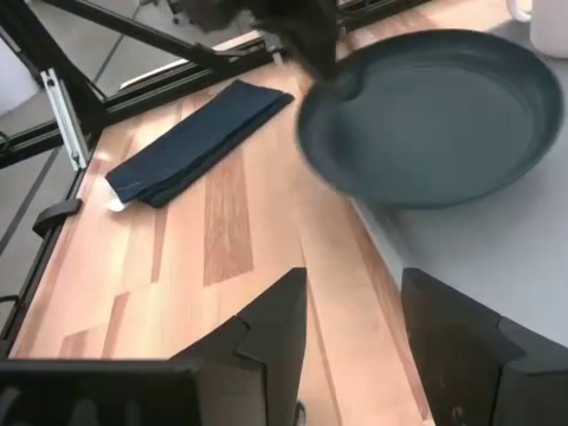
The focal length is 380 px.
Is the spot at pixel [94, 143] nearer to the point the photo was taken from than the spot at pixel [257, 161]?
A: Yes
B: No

B

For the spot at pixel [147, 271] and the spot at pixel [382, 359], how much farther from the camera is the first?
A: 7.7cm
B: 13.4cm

B

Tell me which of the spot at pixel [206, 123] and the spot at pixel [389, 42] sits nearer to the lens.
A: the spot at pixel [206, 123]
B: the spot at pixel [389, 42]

B

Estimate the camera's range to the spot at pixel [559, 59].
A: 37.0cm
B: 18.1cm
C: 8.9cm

A

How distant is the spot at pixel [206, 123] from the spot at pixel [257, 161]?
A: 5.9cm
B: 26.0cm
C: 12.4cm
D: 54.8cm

C

